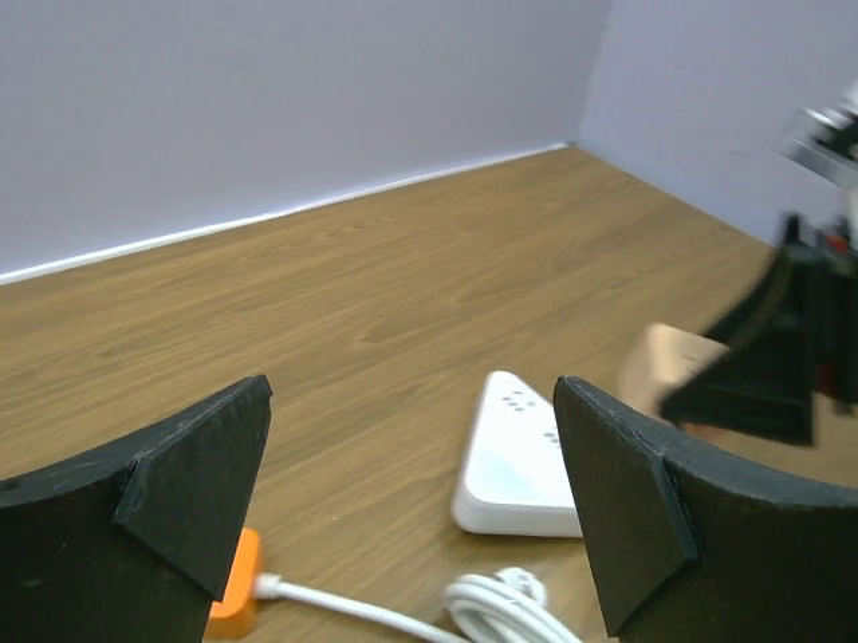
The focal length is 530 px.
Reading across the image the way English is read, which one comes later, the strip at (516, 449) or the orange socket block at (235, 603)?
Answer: The strip
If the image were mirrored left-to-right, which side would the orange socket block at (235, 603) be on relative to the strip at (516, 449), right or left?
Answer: Right
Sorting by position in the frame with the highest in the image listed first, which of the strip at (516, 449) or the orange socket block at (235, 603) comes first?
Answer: The strip
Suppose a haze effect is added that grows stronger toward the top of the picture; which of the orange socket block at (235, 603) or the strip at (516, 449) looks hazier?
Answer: The strip
